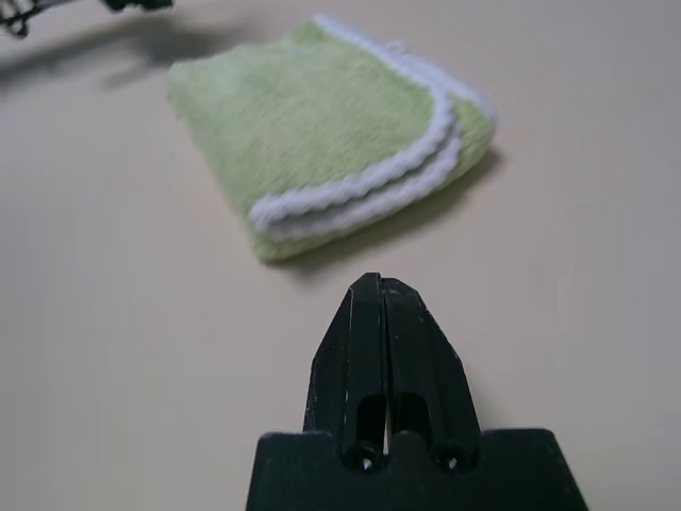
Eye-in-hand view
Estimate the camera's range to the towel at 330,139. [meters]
0.202m
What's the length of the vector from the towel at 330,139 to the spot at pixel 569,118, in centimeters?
15.0cm
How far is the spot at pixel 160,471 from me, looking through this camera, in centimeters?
13.4cm
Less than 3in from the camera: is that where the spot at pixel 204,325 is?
no
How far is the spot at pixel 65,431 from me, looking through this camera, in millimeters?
143mm
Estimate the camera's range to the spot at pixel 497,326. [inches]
6.3in
